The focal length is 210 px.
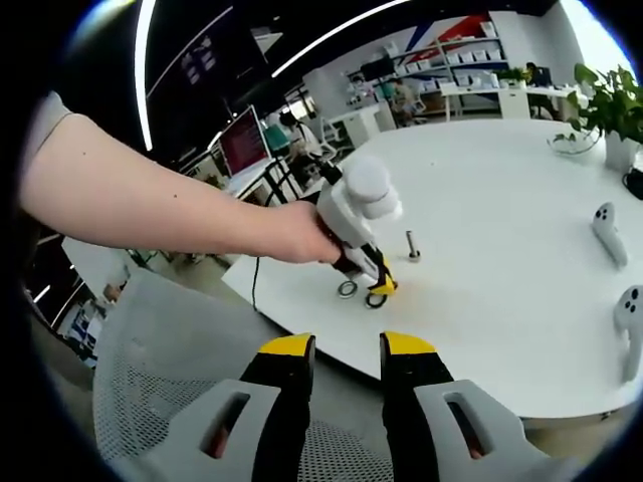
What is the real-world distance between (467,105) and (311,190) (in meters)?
4.817

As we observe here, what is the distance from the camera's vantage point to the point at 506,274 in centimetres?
23.6

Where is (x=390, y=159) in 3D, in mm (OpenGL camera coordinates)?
(198, 315, -761)

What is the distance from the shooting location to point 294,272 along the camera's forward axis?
1.519 ft

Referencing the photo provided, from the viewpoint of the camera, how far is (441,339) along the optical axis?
0.222 metres

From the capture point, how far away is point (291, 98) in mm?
4562

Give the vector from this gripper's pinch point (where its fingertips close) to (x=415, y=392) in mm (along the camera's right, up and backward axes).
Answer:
(15, 4, 72)

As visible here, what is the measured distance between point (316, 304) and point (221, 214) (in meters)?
0.249

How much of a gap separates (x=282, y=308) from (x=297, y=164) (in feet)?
8.088

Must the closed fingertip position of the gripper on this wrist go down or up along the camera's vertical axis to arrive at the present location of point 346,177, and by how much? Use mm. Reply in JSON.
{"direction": "up", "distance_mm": 111}

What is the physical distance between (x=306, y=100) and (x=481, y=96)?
4.308 m

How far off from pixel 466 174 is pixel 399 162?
282mm

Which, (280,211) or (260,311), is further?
(260,311)

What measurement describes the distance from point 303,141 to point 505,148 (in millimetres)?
2232

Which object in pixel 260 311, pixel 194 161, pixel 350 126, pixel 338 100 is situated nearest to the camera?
pixel 260 311

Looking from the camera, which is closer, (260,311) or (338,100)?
(260,311)

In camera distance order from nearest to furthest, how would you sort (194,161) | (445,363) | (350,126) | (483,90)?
(445,363)
(483,90)
(350,126)
(194,161)

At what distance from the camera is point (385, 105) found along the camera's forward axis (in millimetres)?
3260

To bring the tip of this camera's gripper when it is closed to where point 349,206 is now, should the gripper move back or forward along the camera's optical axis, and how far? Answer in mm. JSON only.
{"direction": "forward", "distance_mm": 65}

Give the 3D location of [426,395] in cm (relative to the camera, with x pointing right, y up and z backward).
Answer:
(2.9, -5.1, -5.3)

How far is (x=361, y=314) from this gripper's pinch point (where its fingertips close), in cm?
19.1

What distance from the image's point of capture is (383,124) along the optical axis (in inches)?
136.30

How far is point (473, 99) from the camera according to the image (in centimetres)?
319.2

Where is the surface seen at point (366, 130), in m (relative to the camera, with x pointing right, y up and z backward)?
(0.444, 1.807, -3.114)

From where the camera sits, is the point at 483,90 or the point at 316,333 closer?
the point at 316,333

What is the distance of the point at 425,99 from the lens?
3.839m

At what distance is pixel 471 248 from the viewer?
30.4cm
